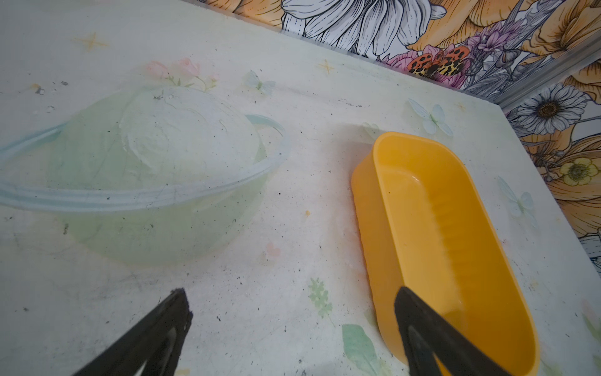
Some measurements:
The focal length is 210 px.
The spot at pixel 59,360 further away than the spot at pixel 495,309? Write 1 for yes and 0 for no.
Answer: 0
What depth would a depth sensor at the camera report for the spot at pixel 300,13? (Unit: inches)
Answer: about 15.3 inches
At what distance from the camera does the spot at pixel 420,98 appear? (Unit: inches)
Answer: about 18.3 inches
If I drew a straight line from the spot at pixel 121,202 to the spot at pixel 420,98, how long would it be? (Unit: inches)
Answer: about 21.5 inches
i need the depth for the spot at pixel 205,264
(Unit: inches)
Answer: about 7.7 inches
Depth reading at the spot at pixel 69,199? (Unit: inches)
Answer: about 7.1 inches
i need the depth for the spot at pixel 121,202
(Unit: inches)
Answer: about 7.6 inches
